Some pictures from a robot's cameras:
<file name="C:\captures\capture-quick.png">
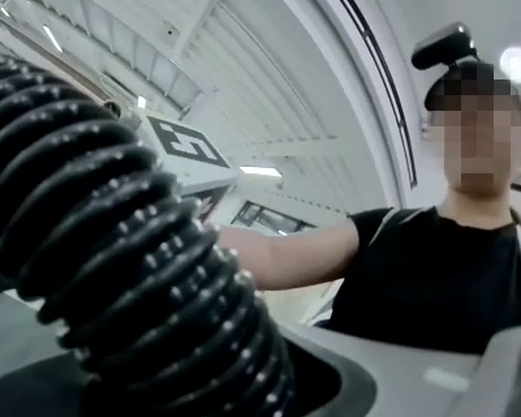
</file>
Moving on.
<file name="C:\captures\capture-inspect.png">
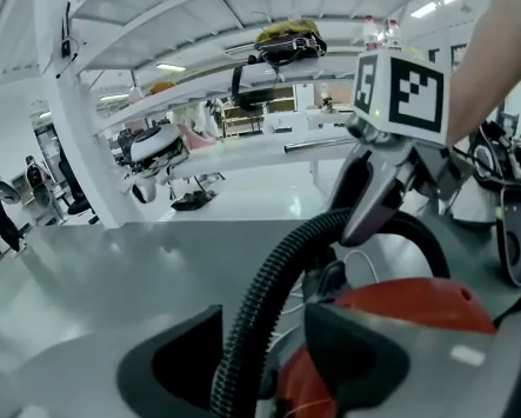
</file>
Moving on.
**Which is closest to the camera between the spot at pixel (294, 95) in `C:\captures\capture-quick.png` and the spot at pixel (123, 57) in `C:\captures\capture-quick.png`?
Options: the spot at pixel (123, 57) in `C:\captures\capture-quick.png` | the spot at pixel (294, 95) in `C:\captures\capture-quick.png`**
the spot at pixel (123, 57) in `C:\captures\capture-quick.png`

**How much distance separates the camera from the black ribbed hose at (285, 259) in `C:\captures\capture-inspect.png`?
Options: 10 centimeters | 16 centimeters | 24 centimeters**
16 centimeters

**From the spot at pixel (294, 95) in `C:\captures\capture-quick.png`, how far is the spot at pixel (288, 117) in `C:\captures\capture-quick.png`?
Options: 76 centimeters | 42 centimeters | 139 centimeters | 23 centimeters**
42 centimeters

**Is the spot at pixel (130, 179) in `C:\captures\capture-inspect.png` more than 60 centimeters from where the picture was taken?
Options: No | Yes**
Yes

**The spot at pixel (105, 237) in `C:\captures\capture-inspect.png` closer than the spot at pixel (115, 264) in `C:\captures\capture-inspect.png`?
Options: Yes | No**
No

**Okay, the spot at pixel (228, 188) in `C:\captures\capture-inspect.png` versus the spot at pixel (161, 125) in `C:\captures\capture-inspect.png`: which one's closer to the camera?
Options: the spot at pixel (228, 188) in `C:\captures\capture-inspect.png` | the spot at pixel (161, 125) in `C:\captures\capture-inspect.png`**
the spot at pixel (161, 125) in `C:\captures\capture-inspect.png`

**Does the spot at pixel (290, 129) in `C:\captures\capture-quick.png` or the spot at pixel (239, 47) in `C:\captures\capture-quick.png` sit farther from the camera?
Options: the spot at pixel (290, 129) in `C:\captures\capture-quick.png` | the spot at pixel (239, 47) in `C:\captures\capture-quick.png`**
the spot at pixel (290, 129) in `C:\captures\capture-quick.png`

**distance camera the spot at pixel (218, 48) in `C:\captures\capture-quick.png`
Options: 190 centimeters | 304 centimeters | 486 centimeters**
190 centimeters

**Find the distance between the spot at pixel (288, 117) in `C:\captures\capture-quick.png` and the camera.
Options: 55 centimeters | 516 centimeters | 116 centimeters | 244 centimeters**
244 centimeters

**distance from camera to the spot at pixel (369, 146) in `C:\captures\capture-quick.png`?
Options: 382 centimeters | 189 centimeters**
189 centimeters

